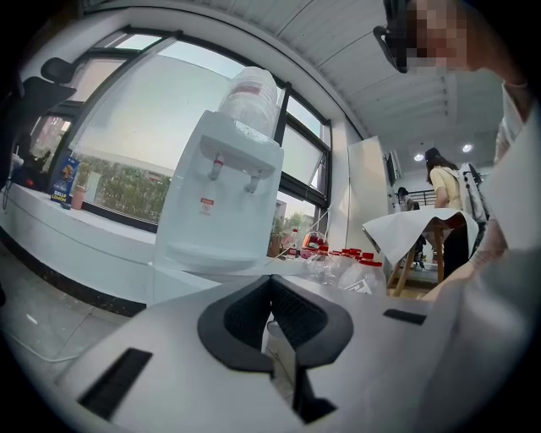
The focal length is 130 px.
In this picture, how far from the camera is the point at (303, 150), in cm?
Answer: around 148.8 centimetres
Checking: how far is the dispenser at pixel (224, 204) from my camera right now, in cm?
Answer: around 34.3 centimetres
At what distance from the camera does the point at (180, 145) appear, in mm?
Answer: around 748 millimetres
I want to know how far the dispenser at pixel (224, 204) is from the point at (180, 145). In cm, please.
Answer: around 81.1 centimetres
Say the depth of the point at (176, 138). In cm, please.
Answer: around 72.6 centimetres
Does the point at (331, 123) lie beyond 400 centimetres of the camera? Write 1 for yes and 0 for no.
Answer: 0
